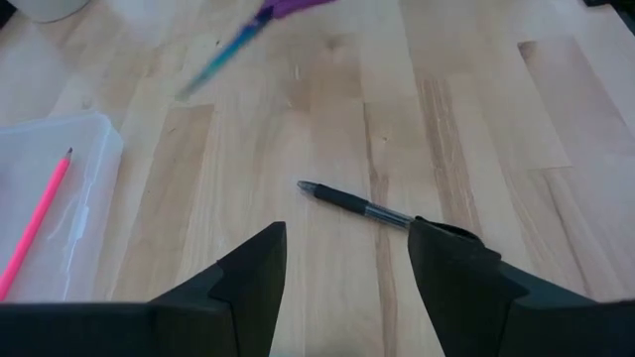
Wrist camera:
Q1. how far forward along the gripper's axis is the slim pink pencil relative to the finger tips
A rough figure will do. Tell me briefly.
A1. That'd be 0.13 metres.

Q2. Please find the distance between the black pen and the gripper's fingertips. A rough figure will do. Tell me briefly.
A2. About 0.12 metres.

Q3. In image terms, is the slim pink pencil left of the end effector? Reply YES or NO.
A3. YES

